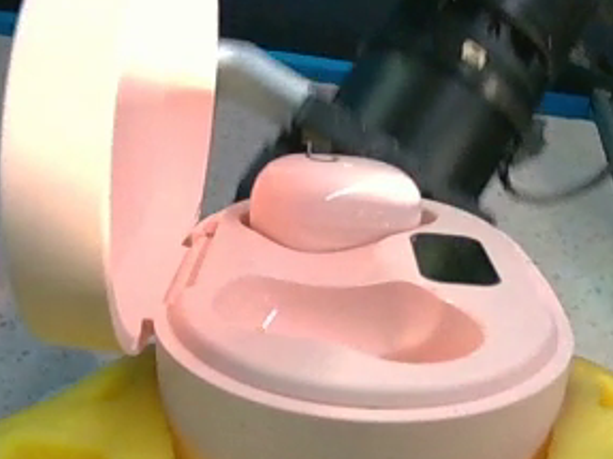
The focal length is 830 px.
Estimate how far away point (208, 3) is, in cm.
10.7
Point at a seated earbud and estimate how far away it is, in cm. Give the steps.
Pixel: (317, 206)
Edges: (250, 202), (419, 202)
Size in pixels = 419 − 250 = 169 px
Physical size ≈ 1.9 cm
Depth = focal length × physical size / size in pixels = 830 × 1.9 / 169 = 9.3 cm
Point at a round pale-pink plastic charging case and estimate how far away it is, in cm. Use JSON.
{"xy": [364, 408], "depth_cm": 6.2}
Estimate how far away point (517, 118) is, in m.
0.249
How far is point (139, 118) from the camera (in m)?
0.089
